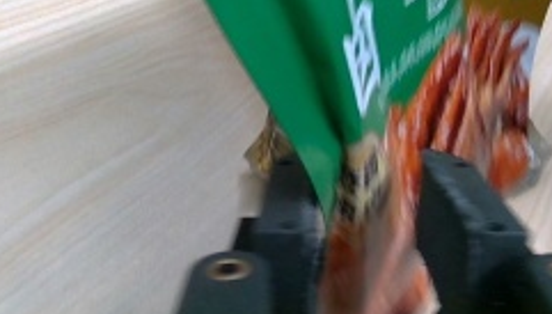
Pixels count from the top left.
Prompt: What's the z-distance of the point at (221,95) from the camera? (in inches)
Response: roughly 8.9 in

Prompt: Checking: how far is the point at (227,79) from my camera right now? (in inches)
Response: roughly 9.2 in

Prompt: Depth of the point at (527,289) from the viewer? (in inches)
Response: roughly 2.6 in

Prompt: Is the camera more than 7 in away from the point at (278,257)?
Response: nope

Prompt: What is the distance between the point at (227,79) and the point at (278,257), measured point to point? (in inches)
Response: roughly 6.6 in

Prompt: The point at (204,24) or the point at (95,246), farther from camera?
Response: the point at (204,24)

